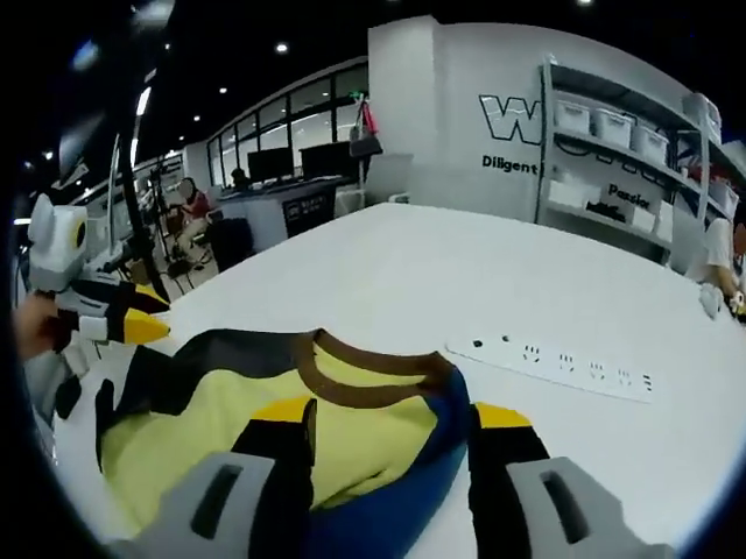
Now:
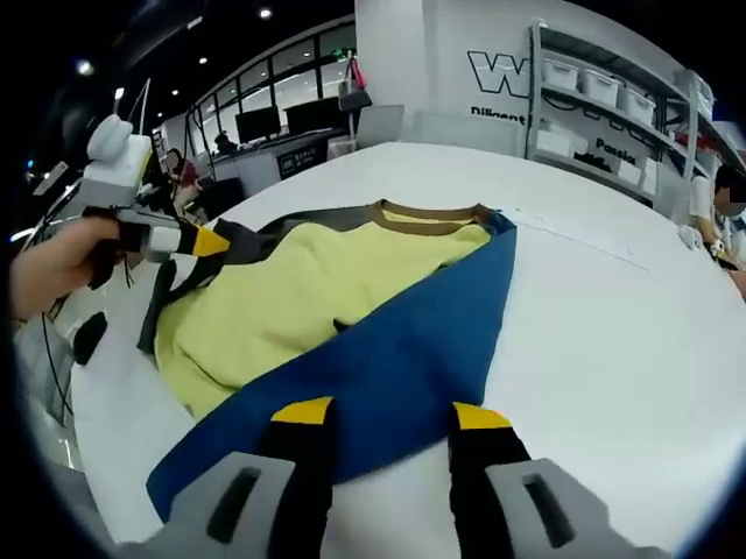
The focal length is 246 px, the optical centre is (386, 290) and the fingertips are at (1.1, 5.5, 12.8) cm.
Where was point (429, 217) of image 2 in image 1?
[371, 361]
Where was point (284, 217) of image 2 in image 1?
[213, 334]
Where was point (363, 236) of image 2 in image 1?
[278, 396]
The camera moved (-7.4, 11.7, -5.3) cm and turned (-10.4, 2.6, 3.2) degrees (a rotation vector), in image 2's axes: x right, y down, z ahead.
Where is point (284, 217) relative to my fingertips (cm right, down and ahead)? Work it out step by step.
Same point in image 1: (213, 334)
Lens distortion: too large to triangulate
Depth by eye ≈ 28.0 cm
Right of the camera ≈ -12.8 cm
Down from the camera ≈ -9.3 cm
Offset = (right, down, depth) - fingertips = (-12.8, -9.3, 28.0) - (1.1, 5.5, 12.8) = (-13.9, -14.8, 15.2) cm
Would the fingertips close on that exact spot? no
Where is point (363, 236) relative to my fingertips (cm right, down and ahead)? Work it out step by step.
Same point in image 1: (278, 396)
Lens distortion: too large to triangulate
Depth by eye ≈ 25.0 cm
Right of the camera ≈ -2.5 cm
Down from the camera ≈ -5.6 cm
Offset = (right, down, depth) - fingertips = (-2.5, -5.6, 25.0) - (1.1, 5.5, 12.8) = (-3.6, -11.1, 12.2) cm
Would the fingertips close on that exact spot? no
